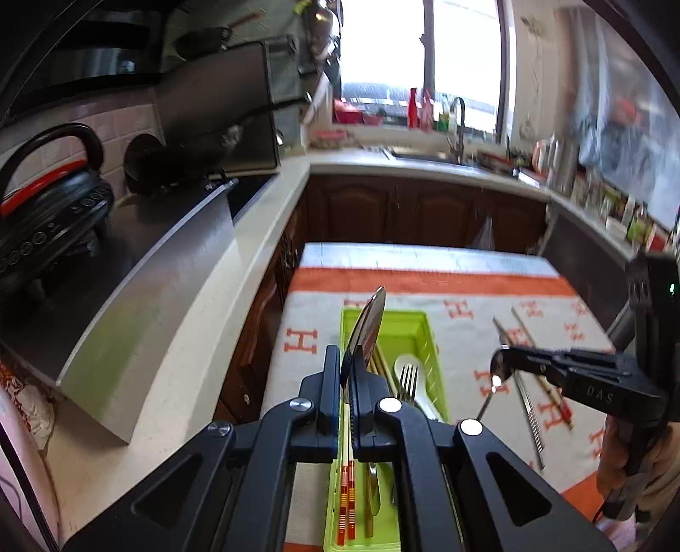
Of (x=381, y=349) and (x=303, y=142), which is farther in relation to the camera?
(x=303, y=142)

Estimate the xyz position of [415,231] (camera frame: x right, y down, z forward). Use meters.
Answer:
(0.312, -0.231, 1.007)

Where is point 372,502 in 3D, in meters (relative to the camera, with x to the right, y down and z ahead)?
(0.033, 0.209, 0.191)

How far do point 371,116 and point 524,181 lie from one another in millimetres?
867

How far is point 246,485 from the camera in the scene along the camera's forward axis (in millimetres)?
46

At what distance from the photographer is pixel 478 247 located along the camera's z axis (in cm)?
100.2

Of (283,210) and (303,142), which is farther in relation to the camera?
(303,142)

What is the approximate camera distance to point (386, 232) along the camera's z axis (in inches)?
39.75

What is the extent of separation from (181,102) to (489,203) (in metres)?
1.236

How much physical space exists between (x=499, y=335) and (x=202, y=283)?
450 millimetres

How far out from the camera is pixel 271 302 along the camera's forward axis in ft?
1.666

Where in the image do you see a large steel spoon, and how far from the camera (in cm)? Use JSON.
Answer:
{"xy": [368, 316], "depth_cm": 13.6}

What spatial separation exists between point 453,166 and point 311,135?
663 millimetres

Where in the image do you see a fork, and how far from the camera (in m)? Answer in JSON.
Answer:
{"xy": [407, 382], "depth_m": 0.291}

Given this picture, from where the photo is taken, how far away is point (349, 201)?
0.943m

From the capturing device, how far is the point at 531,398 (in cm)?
26.9

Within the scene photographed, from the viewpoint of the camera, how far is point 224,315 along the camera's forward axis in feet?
0.865

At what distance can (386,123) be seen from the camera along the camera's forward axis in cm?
125.6
